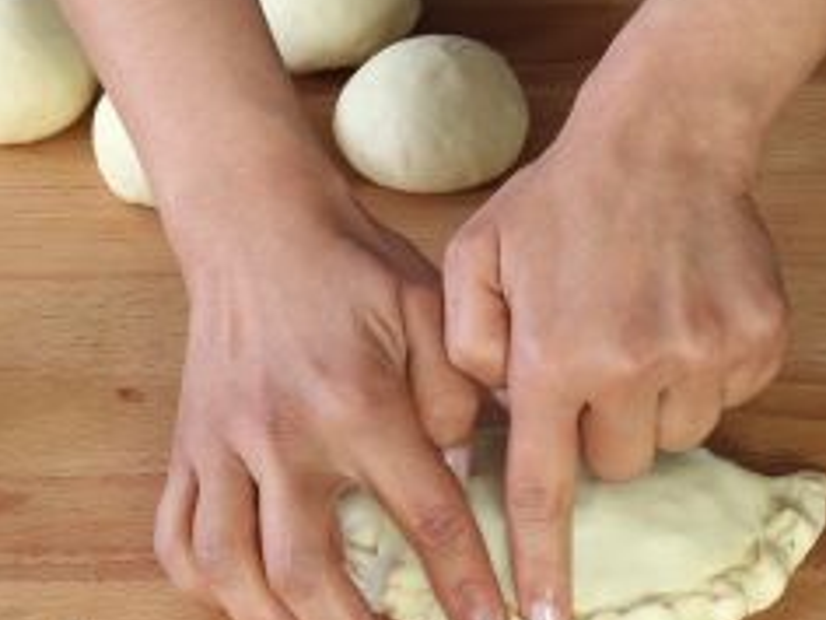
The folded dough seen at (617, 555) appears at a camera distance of 126.2 centimeters.
